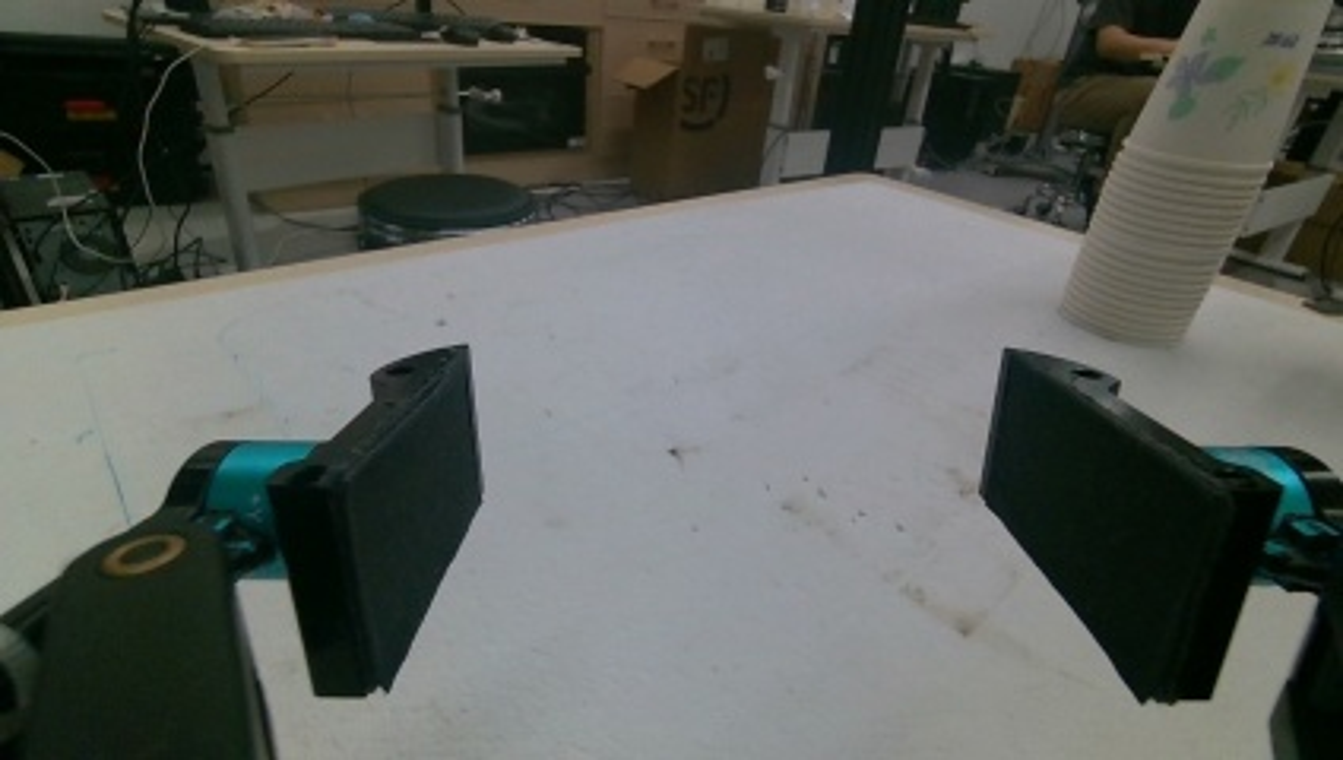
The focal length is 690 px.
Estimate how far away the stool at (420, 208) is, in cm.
121.6
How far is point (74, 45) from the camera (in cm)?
187.6
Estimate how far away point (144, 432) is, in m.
0.257
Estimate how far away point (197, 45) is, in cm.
112.9
